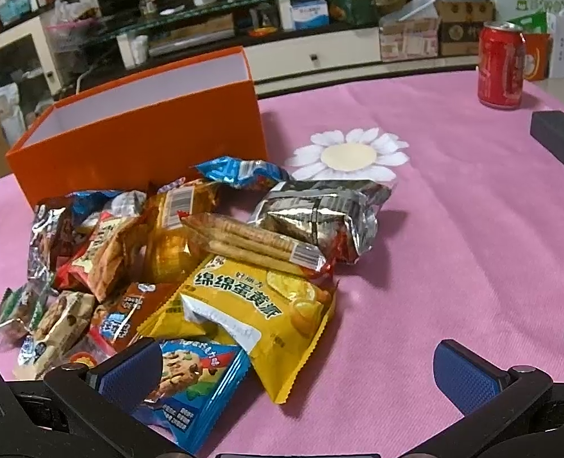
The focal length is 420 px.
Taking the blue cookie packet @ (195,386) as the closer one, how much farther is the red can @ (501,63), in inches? 9.4 inches.
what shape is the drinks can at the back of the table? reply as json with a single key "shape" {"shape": "cylinder"}
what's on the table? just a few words snack packets, a box, a drinks can
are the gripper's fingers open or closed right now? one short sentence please the gripper's fingers are wide open.
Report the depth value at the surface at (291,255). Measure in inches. 10.2 inches.
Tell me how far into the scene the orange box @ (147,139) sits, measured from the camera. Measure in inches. 16.0 inches.
